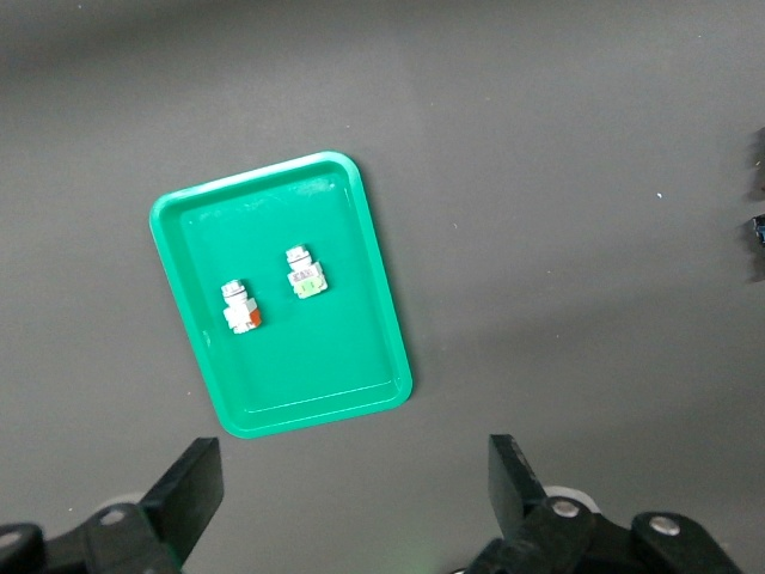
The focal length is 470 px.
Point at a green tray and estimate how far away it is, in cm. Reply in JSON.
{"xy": [325, 358], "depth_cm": 62.0}
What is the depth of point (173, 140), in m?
0.563
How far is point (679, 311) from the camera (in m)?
0.588
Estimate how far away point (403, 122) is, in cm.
54.9
